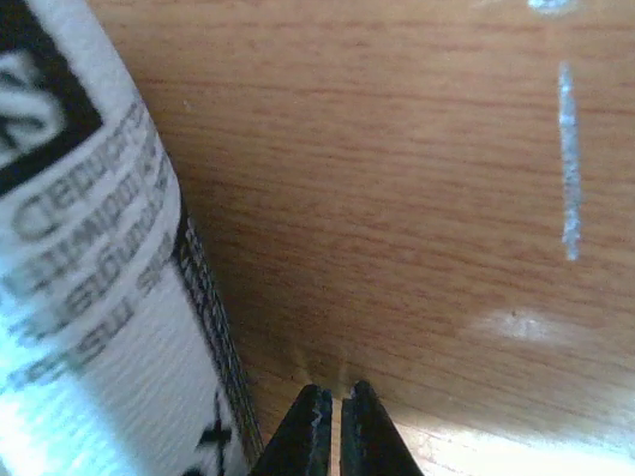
Pixel 267,106 has a depth from the camera of 72 millimeters.
Seen from the camera, pixel 553,230 lies at a depth of 58 millimeters.
In this image, the depth of pixel 384,464 is roughly 61 millimeters.
From the lens, pixel 347,317 is about 86 millimeters away.
distance from pixel 271,319 to pixel 203,1 is roughly 60 millimeters
Straight-line distance, pixel 267,106 to pixel 438,238: 33 millimeters.
The real-world distance between pixel 553,230 and pixel 347,317 is approximately 40 millimeters.
